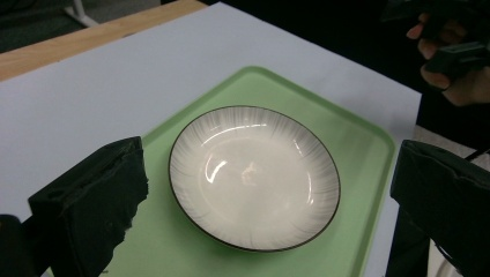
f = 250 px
Does a 400 mm opening suffice to grasp the bowl across its width? yes
The light green tray vs the bowl, which is nearer the lens? light green tray
Report the point-to-point distance between the bowl seen at (255, 182) and the light green tray seen at (168, 248). [millimetres] Just the number. 113
